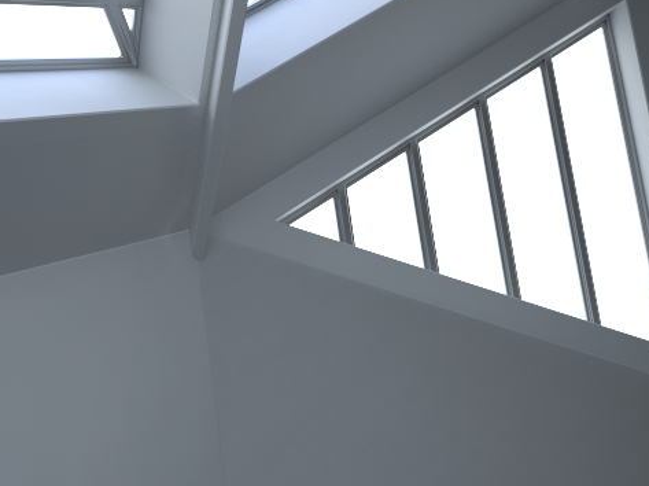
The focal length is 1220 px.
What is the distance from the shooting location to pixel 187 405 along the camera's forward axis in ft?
50.7

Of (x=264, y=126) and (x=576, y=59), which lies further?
(x=576, y=59)

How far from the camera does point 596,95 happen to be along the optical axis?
20360mm

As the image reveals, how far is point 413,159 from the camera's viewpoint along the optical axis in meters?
18.7

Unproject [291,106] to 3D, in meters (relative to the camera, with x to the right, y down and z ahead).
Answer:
(-0.45, -1.82, 16.50)

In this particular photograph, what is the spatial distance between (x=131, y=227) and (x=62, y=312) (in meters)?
1.84

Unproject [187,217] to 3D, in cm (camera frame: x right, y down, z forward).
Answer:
(-184, -34, 1633)

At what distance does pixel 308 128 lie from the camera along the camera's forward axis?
17114mm

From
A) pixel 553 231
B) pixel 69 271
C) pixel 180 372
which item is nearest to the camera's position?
pixel 69 271

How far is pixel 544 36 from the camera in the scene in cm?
1958

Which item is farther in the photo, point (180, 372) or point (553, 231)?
point (553, 231)

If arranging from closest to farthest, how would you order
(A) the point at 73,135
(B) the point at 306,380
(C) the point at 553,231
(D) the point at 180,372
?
(A) the point at 73,135 < (D) the point at 180,372 < (B) the point at 306,380 < (C) the point at 553,231

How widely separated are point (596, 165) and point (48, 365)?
10301 millimetres

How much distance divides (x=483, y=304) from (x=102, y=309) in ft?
19.9

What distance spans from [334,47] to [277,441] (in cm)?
527

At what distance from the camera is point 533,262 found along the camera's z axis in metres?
19.0

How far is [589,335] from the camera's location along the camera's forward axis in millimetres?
18275

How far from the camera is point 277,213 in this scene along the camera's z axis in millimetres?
17170

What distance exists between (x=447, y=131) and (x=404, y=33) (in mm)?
2374

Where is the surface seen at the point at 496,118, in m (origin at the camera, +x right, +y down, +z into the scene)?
(2.66, -1.92, 19.59)

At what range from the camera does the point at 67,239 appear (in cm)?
1394

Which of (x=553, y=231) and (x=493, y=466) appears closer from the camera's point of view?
(x=493, y=466)

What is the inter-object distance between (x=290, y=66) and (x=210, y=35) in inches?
71.3
